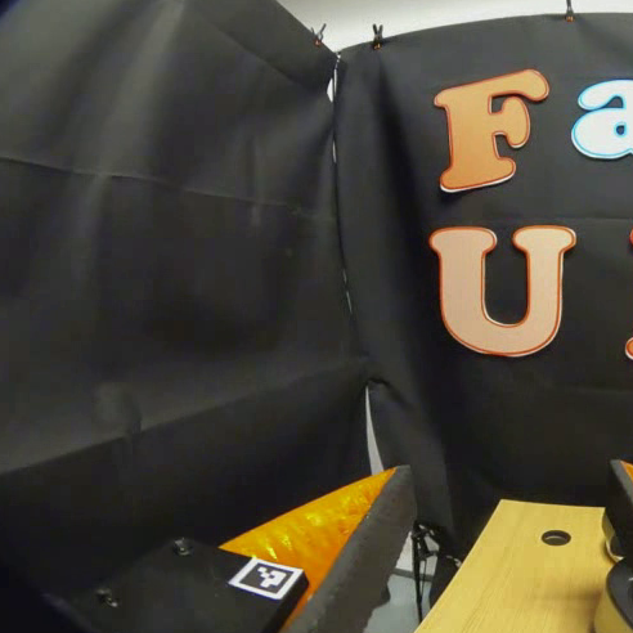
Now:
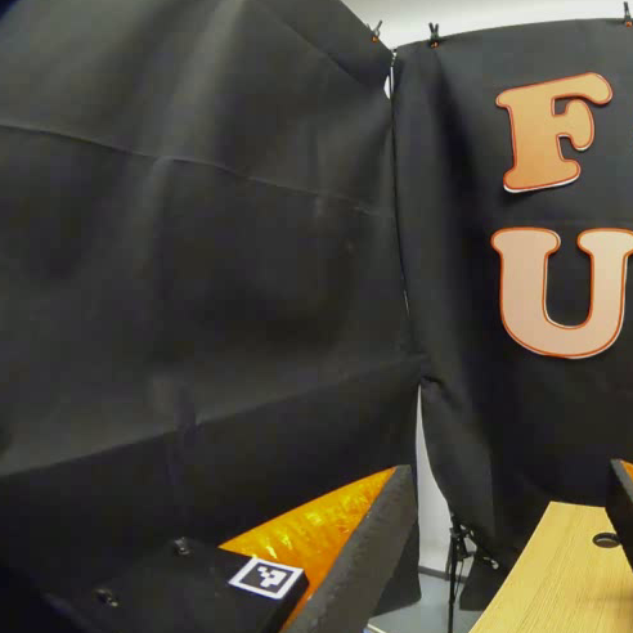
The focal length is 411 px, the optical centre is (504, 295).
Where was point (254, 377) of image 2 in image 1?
[196, 383]
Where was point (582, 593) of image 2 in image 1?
[529, 591]
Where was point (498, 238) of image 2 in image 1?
[436, 238]
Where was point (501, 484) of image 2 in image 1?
[456, 483]
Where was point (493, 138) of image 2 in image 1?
[431, 138]
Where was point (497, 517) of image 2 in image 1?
[454, 516]
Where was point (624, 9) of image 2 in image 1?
[567, 5]
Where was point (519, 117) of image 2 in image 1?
[456, 117]
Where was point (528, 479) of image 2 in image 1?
[482, 478]
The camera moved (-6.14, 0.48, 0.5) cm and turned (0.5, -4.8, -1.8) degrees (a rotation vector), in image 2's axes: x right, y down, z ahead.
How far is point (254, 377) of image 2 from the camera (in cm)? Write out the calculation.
Match in image 1: (196, 383)
Lens distortion: too large to triangulate
Estimated depth ≈ 52.3 cm
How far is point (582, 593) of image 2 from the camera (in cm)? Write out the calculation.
Match in image 1: (529, 591)
Lens distortion: too large to triangulate
Estimated depth ≈ 49.8 cm
